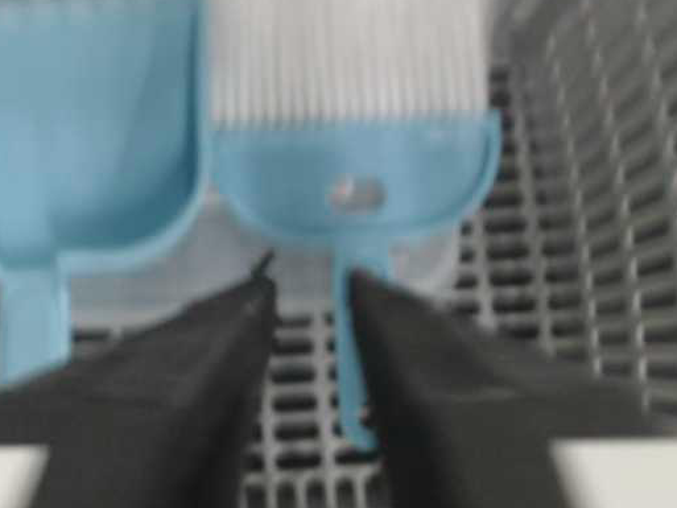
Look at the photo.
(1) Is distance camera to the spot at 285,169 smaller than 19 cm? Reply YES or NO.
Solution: NO
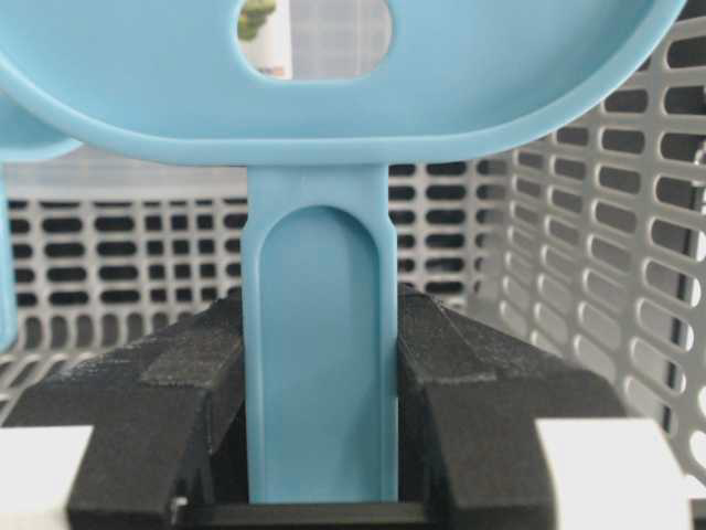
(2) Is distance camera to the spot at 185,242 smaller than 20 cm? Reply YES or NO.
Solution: NO
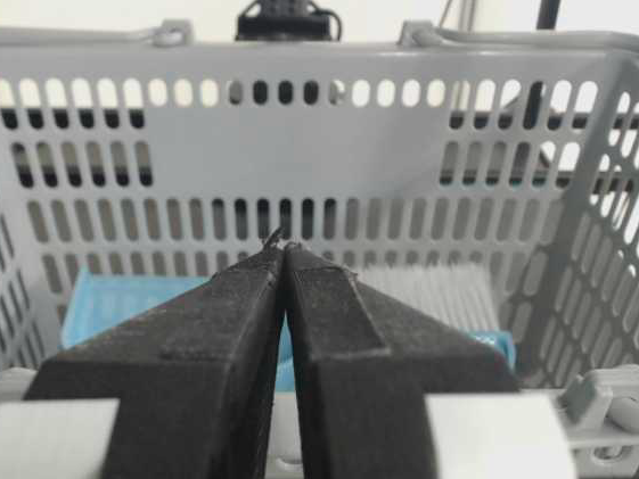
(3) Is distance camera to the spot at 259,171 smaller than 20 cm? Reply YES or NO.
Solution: NO
